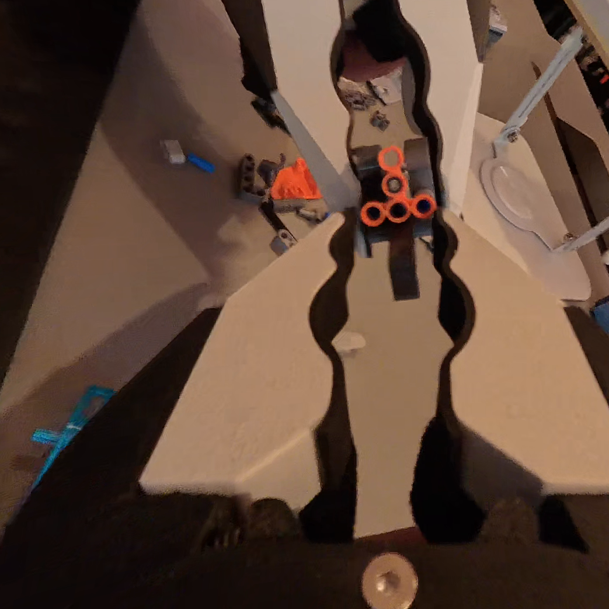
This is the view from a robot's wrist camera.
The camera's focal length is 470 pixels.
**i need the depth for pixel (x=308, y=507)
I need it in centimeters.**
23 centimeters

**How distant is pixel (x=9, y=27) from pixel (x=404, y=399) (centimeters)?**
28 centimeters

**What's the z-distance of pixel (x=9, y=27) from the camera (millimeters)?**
245 millimeters

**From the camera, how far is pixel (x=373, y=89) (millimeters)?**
397 millimeters

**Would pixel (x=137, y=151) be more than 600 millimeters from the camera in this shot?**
No

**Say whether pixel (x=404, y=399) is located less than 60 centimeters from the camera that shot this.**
Yes

